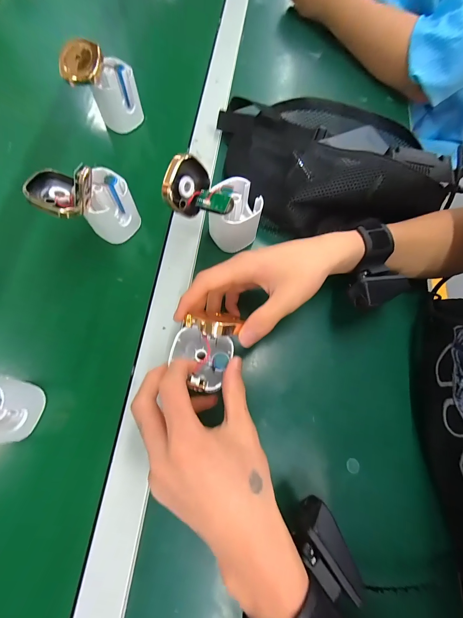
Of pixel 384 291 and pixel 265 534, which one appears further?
pixel 384 291

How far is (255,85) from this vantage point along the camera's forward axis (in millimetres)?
460

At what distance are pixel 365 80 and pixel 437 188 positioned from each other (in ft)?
0.925

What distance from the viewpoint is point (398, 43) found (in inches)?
18.05

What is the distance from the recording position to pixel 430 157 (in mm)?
322

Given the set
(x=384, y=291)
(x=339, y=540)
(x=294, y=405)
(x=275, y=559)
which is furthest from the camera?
(x=294, y=405)

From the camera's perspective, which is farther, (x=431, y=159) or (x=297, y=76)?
(x=297, y=76)

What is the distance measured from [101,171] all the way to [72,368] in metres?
0.849

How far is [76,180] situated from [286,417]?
0.325 metres

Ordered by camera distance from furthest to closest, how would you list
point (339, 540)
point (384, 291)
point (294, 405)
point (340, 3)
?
point (340, 3) → point (294, 405) → point (384, 291) → point (339, 540)

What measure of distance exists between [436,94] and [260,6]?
14.41 inches

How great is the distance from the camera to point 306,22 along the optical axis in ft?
1.663

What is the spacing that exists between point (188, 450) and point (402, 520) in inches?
9.22

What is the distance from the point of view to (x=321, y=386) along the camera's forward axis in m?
0.324

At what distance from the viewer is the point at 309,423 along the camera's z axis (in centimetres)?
30.6

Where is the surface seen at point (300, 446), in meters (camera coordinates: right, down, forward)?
(0.073, 0.147, 0.293)

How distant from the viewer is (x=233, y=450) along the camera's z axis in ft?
0.628

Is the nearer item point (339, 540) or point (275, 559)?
point (275, 559)

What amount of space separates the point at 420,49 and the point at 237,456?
576 millimetres

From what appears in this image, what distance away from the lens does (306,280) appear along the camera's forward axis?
25.0 cm

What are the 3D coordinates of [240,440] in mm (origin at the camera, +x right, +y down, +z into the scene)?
(6, 95, 200)

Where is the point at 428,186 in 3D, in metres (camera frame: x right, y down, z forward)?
(0.230, -0.143, 0.320)

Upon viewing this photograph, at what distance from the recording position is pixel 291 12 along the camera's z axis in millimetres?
521
